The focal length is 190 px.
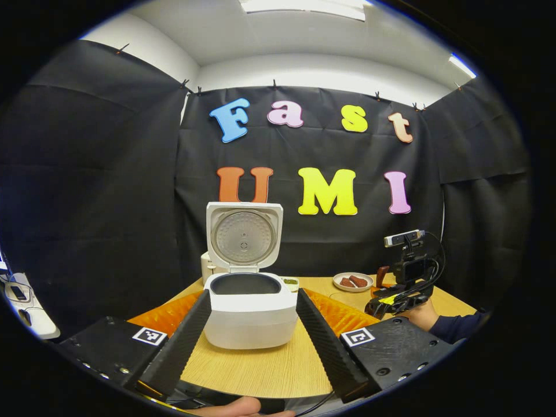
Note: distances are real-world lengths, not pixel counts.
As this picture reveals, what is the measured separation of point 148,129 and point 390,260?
5.285 feet

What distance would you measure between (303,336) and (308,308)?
1.335ft

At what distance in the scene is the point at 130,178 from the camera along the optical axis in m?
0.639

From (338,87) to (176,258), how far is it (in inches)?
67.47

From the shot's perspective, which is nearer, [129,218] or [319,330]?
[319,330]

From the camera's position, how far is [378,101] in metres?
1.016

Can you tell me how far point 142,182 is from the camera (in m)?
0.708

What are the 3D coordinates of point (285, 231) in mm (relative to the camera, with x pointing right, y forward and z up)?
(38, 943, -137)

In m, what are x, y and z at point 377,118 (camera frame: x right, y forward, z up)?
(0.709, 1.005, 0.710)

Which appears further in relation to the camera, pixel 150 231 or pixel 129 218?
pixel 150 231

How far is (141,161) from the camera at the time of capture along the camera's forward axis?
0.686 metres

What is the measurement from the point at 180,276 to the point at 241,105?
125.6cm

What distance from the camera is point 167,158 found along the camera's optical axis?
2.770 feet

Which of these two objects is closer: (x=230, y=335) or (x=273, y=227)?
(x=230, y=335)

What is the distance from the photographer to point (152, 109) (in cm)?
68.1

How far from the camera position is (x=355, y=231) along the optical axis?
3.130 ft

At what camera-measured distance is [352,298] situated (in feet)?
2.020

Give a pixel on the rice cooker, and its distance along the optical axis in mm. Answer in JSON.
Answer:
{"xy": [251, 313], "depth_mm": 281}
